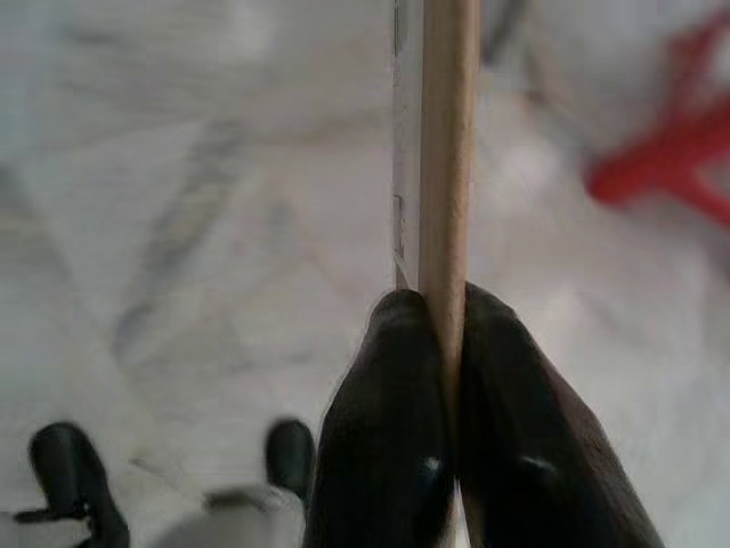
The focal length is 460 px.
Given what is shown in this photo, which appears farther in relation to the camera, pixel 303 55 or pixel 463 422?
pixel 303 55

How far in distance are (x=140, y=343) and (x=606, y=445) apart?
0.673m

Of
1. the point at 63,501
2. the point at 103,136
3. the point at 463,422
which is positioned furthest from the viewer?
the point at 103,136

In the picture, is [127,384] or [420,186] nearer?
[420,186]

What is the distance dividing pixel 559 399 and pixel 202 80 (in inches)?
35.58

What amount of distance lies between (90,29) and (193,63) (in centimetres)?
20.5

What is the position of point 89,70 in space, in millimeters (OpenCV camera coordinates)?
(-506, -367, 836)

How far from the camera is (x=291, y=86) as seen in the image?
81.5 centimetres

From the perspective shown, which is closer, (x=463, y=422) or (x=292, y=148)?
(x=463, y=422)

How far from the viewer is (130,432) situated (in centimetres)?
61.8

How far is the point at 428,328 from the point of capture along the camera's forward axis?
72 millimetres

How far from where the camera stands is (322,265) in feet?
2.190

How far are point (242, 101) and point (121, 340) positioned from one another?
1.468 feet

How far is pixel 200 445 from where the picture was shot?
62.0 cm

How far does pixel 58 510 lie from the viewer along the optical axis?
0.570 meters

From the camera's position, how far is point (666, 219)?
0.814m

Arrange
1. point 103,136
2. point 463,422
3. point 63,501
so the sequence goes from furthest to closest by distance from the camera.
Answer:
point 103,136, point 63,501, point 463,422

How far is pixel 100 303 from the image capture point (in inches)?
25.35

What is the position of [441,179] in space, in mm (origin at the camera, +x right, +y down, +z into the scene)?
(11, -14, 71)

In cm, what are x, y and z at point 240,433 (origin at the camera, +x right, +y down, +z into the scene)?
(-17.2, 21.9, 62.6)

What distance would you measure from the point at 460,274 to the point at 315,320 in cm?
59.2

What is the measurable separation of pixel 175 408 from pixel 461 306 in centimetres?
64.3

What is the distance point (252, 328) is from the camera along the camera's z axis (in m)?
0.647
